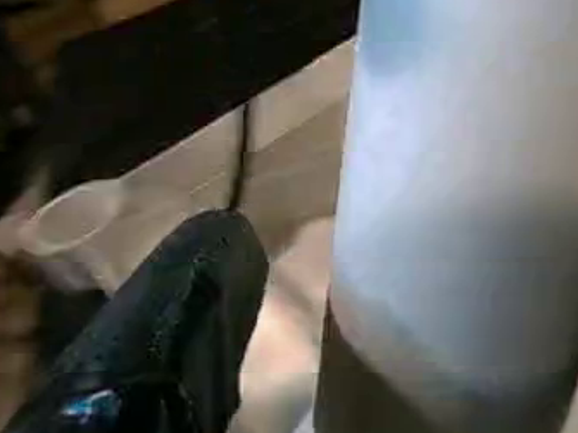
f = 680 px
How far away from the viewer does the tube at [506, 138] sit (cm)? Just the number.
7
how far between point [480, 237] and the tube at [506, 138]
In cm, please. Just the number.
1
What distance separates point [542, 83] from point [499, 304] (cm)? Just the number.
3
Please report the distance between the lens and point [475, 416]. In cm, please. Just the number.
8
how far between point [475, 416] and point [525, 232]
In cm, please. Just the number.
3
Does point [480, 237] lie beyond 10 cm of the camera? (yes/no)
no
